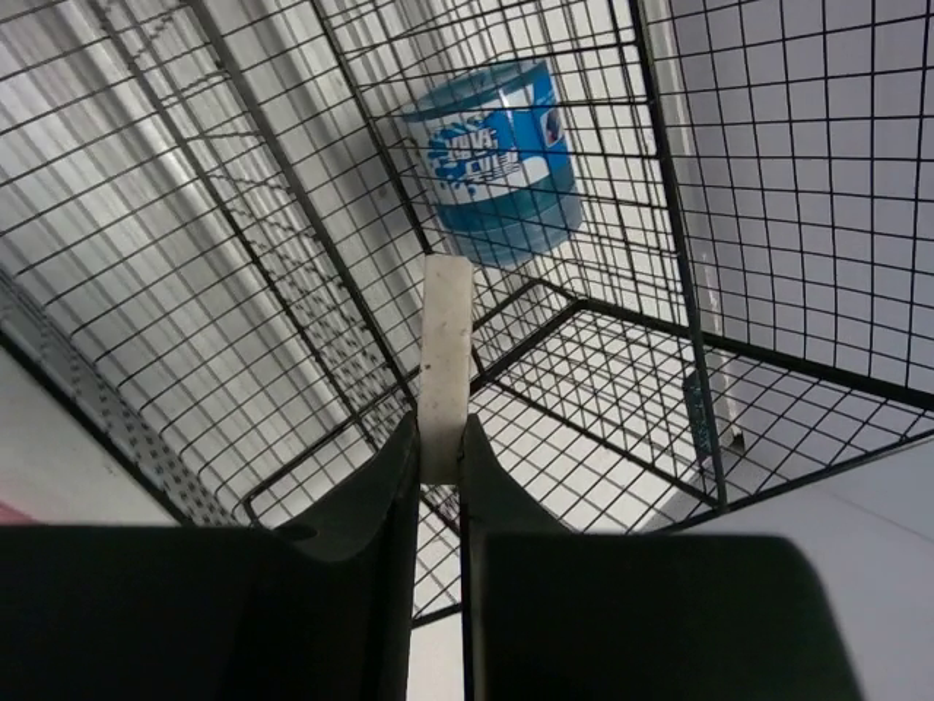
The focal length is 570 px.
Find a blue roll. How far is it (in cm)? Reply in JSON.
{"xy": [493, 143], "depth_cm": 22.2}
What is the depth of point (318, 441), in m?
0.32
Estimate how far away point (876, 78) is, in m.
0.32
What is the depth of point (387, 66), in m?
0.28
